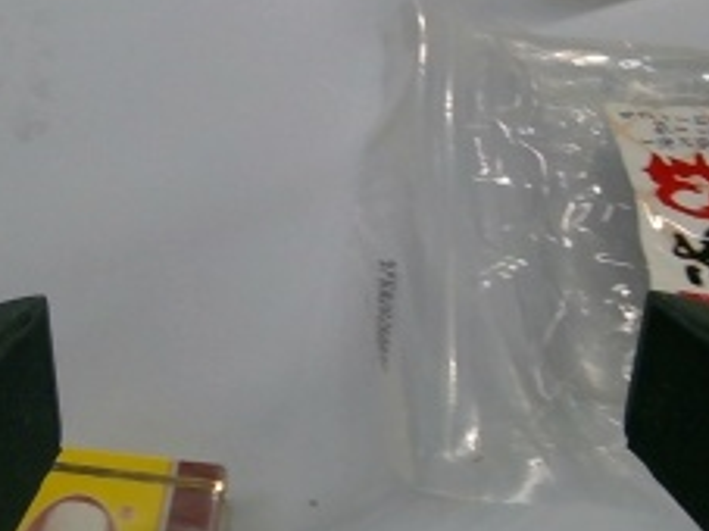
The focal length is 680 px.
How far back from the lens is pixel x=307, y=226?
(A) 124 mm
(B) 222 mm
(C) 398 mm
B
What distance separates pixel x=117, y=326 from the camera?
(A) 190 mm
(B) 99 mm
A
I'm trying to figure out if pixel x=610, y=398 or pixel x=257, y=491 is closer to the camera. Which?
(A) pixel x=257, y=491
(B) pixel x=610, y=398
A
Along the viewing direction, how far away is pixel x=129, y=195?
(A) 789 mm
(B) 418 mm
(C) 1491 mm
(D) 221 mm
D
